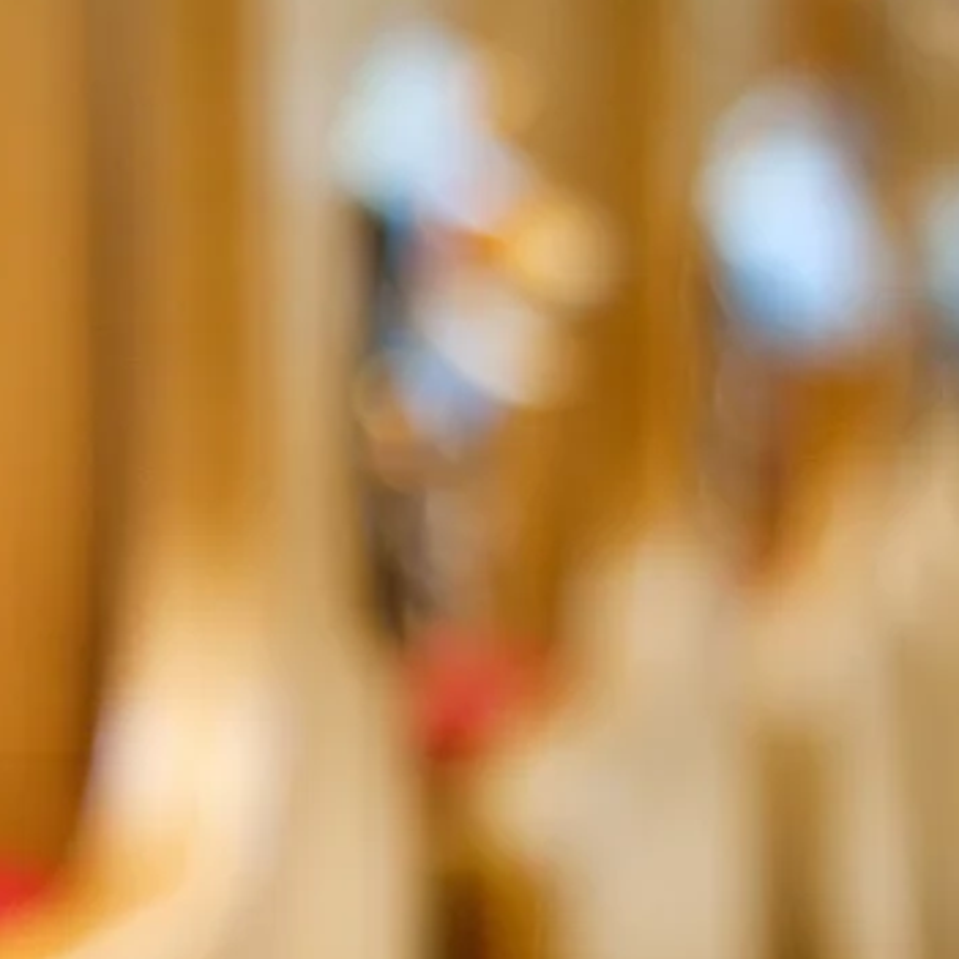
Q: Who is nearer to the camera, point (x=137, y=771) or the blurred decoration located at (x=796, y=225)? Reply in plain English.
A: That would be point (x=137, y=771).
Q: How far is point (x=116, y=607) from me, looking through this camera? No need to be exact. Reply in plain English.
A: Approximately 1.2 metres.
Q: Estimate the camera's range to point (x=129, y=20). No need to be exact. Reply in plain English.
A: It's roughly 1.2 metres from the lens.
